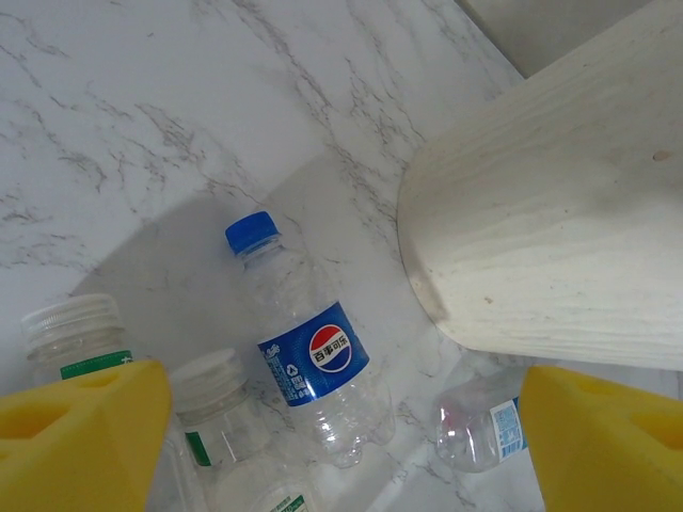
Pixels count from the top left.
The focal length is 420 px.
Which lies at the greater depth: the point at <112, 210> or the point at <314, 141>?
point at <314, 141>
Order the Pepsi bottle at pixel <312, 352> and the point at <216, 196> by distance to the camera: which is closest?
Pepsi bottle at pixel <312, 352>
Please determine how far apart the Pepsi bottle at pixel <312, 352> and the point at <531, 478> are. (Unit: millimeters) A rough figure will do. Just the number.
317
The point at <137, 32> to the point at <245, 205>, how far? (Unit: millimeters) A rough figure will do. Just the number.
127
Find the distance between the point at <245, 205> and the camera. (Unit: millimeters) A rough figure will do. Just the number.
284
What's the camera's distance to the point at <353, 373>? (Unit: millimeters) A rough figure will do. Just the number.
239
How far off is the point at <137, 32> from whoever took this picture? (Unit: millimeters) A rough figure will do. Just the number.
262
